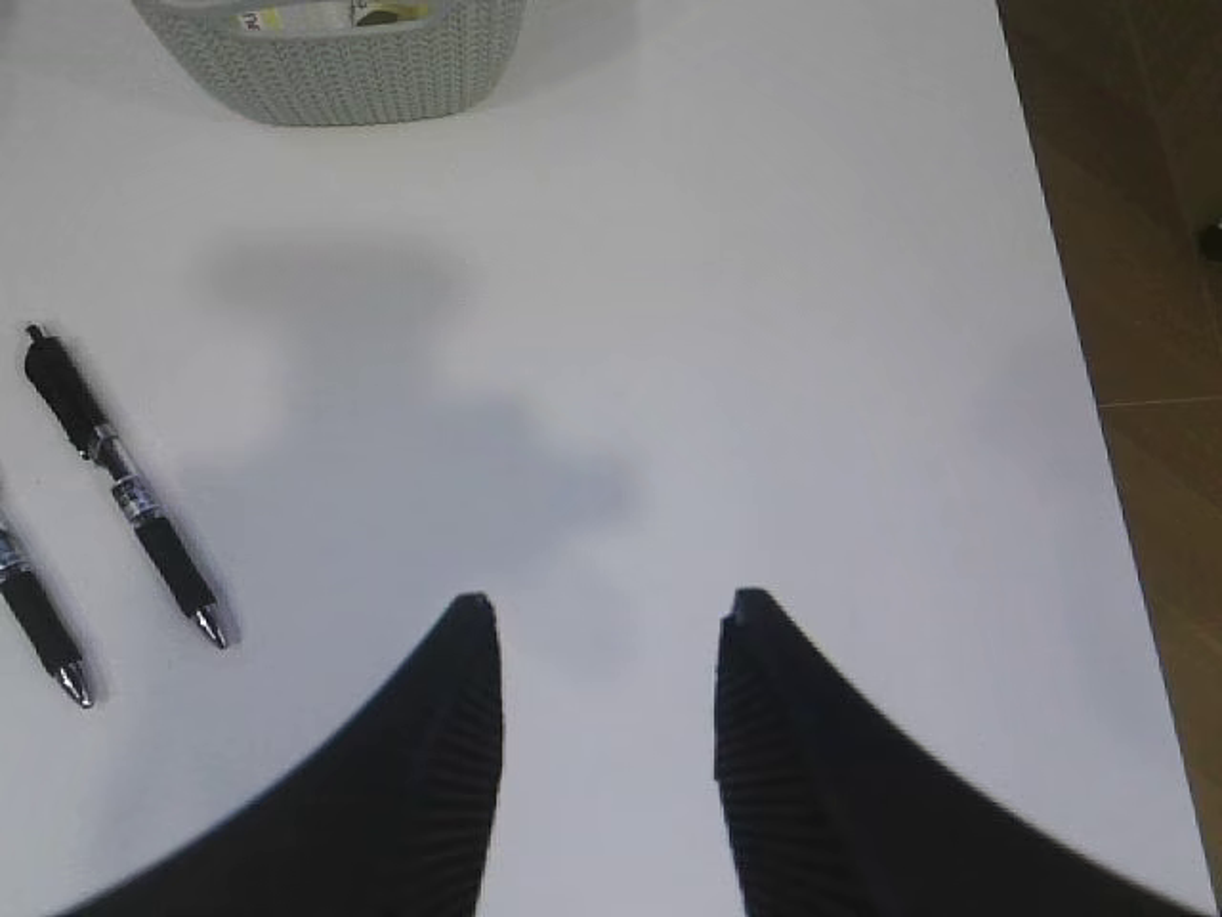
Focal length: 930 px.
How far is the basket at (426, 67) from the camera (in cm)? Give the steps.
True size ≈ 12.4 cm
Opposite edges: (180, 63), (506, 63)
Size in pixels = 506 - 180 = 326 px
Depth = focal length * true size / size in pixels = 930 * 12.4 / 326 = 35.4 cm
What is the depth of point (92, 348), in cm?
37.0
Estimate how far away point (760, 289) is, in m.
0.40
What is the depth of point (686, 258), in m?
0.40
